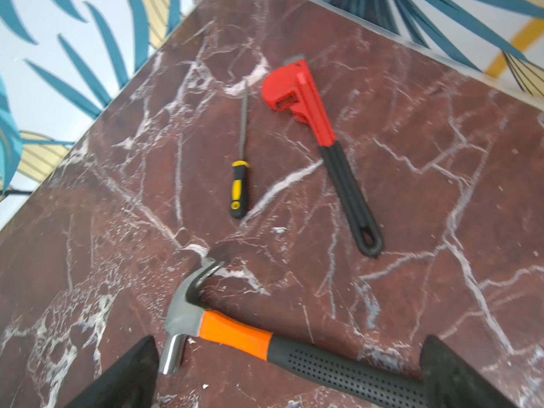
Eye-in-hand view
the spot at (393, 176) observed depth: 23.9 cm
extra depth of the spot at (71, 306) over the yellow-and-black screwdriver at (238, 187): 6.6 cm
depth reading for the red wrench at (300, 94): 27.7 cm
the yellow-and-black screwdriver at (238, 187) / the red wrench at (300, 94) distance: 11.3 cm
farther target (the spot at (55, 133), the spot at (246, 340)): The spot at (55, 133)
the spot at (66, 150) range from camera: 48.3 cm
